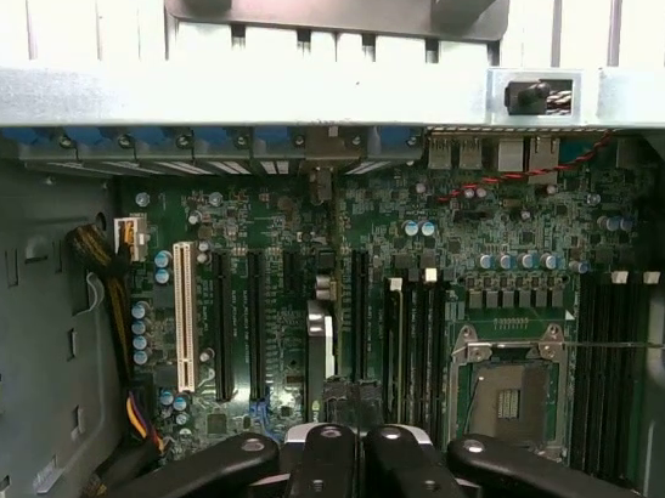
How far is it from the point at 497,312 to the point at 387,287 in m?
0.07

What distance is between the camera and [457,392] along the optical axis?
11.77 inches

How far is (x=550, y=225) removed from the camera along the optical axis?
296 mm

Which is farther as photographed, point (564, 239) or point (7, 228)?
point (564, 239)

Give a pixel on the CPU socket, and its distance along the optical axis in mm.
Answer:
(506, 399), 302 mm

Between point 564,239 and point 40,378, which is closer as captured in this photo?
point 40,378

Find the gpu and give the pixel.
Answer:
[332, 307]

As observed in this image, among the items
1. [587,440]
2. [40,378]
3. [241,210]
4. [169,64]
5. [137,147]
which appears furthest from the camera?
[587,440]

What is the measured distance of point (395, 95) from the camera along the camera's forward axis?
0.13 m

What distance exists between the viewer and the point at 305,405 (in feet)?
0.93

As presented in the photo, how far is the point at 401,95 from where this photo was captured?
0.432 feet

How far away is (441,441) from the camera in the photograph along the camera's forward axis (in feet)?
0.98

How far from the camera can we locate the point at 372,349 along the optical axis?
0.958 ft

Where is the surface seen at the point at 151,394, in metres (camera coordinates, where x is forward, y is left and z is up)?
(0.277, 0.106, -0.085)

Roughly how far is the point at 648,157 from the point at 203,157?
0.27 meters

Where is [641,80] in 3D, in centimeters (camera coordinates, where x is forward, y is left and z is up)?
(13.8, -8.8, 4.8)

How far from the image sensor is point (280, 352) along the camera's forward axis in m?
0.29

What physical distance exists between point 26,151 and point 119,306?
0.397 feet

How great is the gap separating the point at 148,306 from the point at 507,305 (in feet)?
0.70
